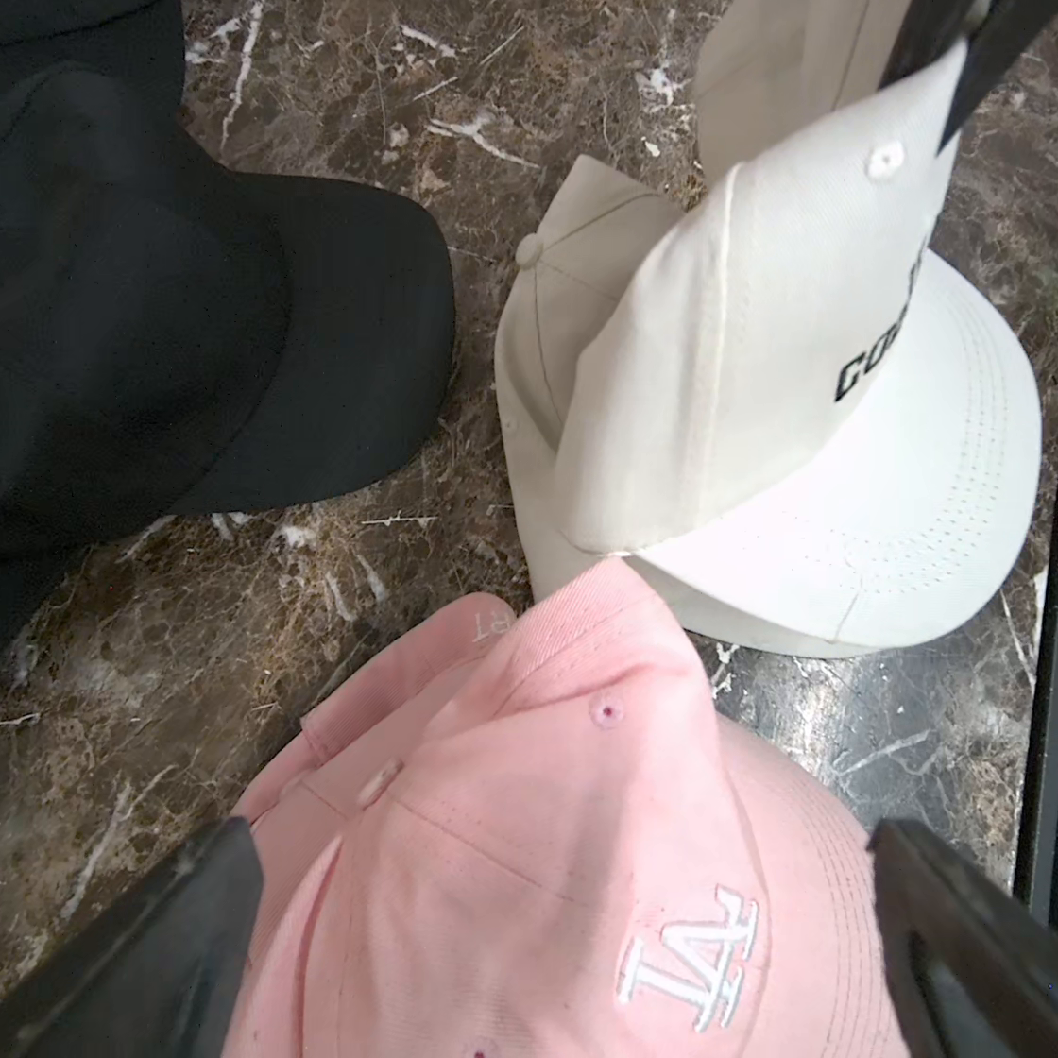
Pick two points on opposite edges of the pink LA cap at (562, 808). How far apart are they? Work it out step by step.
Physical size ≈ 23.0 cm
Edges: (237, 808), (844, 808)
Size in pixels = 844 - 237 = 607 px
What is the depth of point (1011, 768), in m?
0.280
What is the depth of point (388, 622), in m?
0.283
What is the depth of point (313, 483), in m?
0.288
